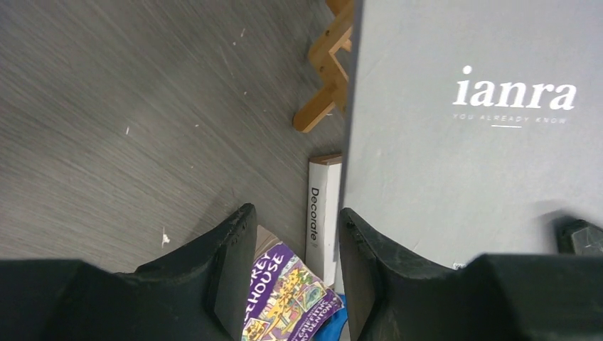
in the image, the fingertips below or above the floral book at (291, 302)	above
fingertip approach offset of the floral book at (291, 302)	44 millimetres
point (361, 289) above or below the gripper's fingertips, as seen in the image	below
